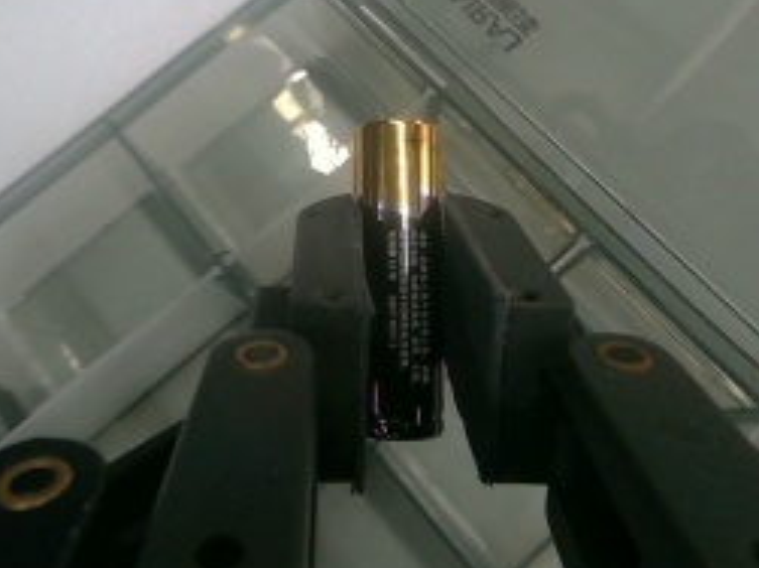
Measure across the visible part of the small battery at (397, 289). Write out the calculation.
Real size ≈ 4.8 cm
Edge pixels: (397, 122), (397, 439)
Size in the image = 439 − 122 = 317 px
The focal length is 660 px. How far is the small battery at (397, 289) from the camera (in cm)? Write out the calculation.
Depth = focal length × real size / size in the image = 660 × 4.8 / 317 = 10.0 cm
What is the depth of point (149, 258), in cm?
19.0
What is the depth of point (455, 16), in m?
0.202
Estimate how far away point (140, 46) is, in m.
0.212
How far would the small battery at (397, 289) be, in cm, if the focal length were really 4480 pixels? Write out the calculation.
Depth = focal length × real size / size in the image = 4480 × 4.8 / 317 = 67.8 cm
